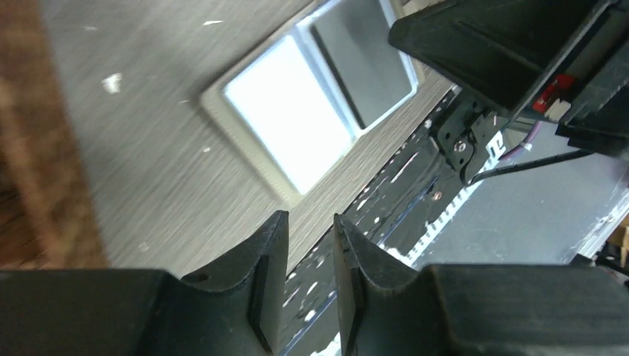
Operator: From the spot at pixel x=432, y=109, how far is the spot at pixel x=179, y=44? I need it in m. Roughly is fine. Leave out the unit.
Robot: 0.22
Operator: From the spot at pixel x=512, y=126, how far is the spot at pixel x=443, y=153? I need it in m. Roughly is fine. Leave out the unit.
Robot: 0.11
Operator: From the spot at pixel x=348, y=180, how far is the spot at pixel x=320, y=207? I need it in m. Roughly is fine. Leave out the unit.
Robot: 0.03
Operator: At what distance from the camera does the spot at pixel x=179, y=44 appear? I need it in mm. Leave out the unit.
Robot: 181
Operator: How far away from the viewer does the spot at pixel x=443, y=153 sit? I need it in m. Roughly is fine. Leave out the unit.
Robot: 0.31
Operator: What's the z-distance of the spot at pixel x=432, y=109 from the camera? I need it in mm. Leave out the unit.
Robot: 292
